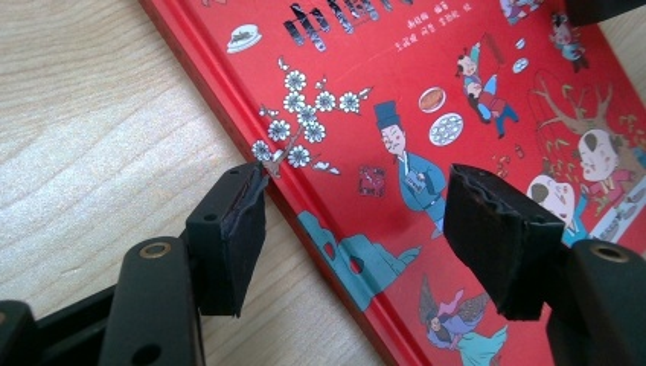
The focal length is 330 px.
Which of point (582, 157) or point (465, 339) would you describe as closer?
point (465, 339)

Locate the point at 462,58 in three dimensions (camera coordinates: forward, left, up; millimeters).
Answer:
(123, -52, 46)

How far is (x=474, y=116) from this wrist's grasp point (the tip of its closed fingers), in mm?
56

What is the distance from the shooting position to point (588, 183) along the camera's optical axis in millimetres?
136

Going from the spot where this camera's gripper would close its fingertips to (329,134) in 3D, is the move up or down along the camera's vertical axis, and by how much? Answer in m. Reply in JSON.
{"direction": "up", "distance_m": 0.022}

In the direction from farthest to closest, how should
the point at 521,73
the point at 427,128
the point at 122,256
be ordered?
the point at 521,73 → the point at 427,128 → the point at 122,256

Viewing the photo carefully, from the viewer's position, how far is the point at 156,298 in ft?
0.167

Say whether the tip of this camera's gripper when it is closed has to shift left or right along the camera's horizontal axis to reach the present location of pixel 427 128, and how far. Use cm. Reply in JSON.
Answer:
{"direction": "right", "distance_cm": 2.5}

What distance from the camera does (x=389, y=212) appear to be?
102 mm

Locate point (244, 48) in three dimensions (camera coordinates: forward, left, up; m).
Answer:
(0.094, 0.022, 0.039)

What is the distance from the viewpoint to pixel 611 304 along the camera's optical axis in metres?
0.047

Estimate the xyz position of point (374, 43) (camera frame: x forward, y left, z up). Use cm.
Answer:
(10.9, -1.7, 4.6)

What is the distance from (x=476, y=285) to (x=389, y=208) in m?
0.040

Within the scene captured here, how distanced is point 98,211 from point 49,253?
0.048ft

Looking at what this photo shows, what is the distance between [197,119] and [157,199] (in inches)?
1.09

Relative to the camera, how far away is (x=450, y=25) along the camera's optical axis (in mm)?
123

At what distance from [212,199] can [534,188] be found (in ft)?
0.387

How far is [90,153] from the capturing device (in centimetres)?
9.1

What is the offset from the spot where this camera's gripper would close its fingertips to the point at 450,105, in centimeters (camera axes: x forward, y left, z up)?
(0.3, -3.5, 3.5)

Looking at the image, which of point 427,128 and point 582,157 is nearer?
point 427,128

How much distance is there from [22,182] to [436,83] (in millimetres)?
126

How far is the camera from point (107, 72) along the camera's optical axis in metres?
0.097

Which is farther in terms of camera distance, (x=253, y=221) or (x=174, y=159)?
(x=174, y=159)

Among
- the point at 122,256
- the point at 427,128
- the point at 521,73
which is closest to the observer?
the point at 122,256

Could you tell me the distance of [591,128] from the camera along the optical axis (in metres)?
0.143

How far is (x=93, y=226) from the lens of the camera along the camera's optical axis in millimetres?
88
